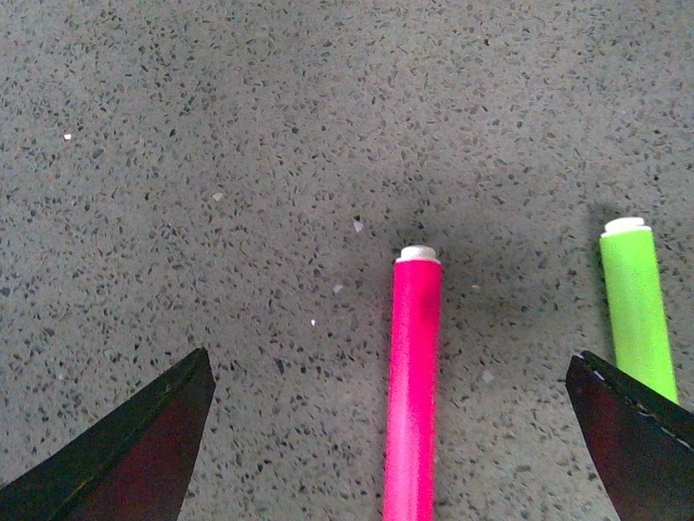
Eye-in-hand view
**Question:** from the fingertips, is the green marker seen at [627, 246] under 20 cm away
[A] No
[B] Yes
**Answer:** B

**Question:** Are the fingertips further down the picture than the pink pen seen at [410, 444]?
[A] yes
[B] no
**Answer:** B

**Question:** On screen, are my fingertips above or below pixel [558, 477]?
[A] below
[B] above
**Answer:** B

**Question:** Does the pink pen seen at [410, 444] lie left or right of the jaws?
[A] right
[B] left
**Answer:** A

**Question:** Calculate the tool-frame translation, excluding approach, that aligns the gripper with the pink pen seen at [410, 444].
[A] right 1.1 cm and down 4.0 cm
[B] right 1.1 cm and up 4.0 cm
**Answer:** A

